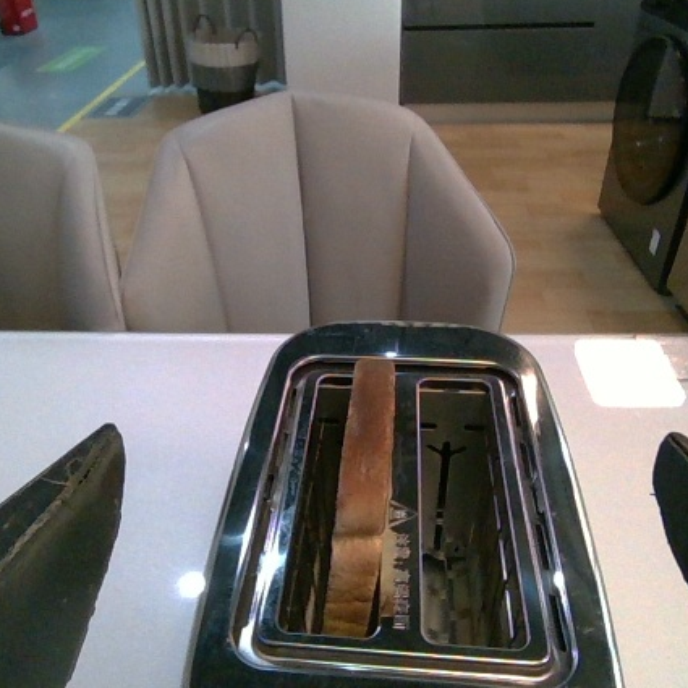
- Which one's nearer to the gripper jaws — the toaster at (400, 512) or the bread at (360, 496)?
- The bread.
